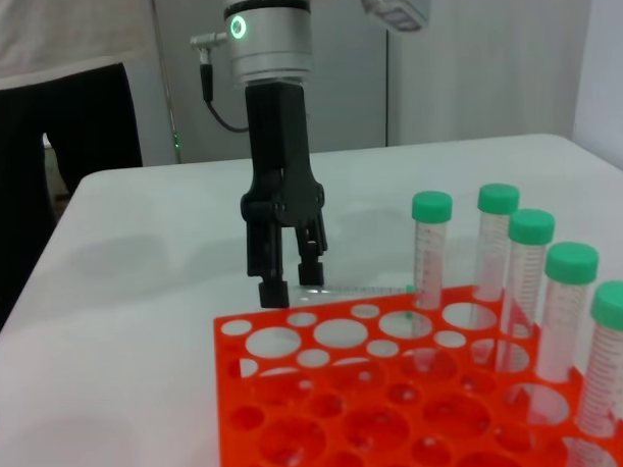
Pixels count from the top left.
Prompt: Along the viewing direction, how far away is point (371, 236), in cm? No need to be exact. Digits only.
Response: 57

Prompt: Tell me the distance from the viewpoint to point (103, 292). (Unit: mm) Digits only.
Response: 487

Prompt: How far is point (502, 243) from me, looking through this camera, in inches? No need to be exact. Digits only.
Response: 13

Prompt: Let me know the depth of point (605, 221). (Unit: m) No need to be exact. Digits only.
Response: 0.58

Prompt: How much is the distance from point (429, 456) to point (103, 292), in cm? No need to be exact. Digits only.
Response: 31

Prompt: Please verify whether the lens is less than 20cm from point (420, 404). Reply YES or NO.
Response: NO

